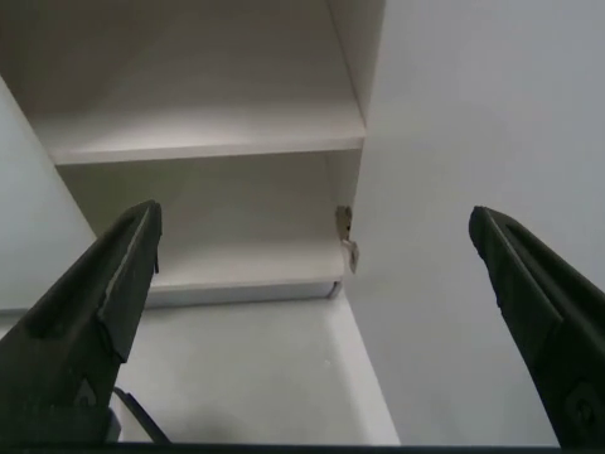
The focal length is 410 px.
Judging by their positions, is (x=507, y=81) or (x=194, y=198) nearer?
(x=507, y=81)

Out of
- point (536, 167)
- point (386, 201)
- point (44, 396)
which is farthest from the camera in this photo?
point (386, 201)

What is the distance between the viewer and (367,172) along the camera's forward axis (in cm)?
50.8

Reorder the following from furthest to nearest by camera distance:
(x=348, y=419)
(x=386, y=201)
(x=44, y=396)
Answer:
(x=348, y=419) > (x=386, y=201) > (x=44, y=396)

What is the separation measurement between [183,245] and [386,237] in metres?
0.38

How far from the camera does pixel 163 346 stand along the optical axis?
0.72 metres

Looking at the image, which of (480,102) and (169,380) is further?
(169,380)

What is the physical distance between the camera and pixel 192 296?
752 millimetres

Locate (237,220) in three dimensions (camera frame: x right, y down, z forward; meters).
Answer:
(-0.119, -0.013, 0.743)

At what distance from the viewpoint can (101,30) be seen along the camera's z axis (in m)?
0.60

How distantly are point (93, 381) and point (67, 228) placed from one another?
567mm

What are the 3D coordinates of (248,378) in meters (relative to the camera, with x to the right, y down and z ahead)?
(-0.092, 0.256, 0.691)

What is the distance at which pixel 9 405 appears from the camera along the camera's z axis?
0.06 meters

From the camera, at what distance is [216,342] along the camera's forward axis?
0.73 meters

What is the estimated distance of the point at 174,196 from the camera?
76.9cm

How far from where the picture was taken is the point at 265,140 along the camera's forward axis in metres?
0.47

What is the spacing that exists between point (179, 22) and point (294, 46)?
0.19 meters

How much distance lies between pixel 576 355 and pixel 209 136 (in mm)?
448

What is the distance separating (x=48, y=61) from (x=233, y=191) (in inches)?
13.98

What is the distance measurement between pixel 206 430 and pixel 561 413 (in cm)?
65.5

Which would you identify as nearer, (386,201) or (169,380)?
(386,201)

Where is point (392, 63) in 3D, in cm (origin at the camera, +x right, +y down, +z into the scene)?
(8.3, -15.3, 38.6)

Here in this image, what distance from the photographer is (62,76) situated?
540 millimetres
